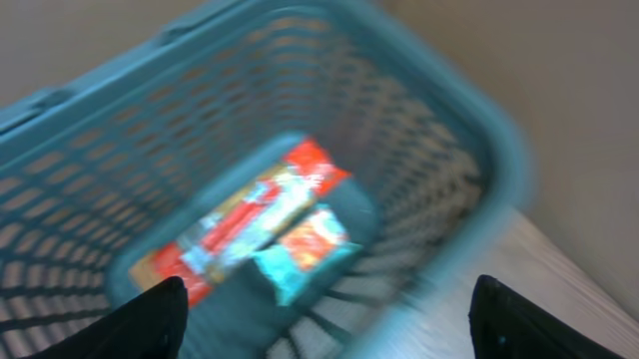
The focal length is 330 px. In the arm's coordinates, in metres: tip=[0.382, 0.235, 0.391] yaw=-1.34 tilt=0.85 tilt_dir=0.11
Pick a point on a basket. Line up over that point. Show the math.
Basket: at (132, 145)
Going straight down, the gripper lands at: (283, 308)
Offset right in the picture ~ -0.170 m
Offset up in the picture ~ 0.158 m
Picture right, in the arm's axes = (cos(yaw), sin(yaw)) = (cos(-1.34), sin(-1.34)) = (0.229, -0.973)
Picture up, in the arm's axes = (-sin(yaw), cos(yaw)) = (0.973, 0.229)
Move = offset right * picture right + offset up * picture up = -0.170 * (0.229, -0.973) + 0.158 * (0.973, 0.229) = (0.115, 0.202) m
Goal = tip + move = (0.382, 0.235) + (0.115, 0.202) = (0.497, 0.437) m
Distance to move = sqrt(0.115**2 + 0.202**2) = 0.232 m
Lined up to begin with (within 0.02 m)? 0.232 >= 0.02, so no
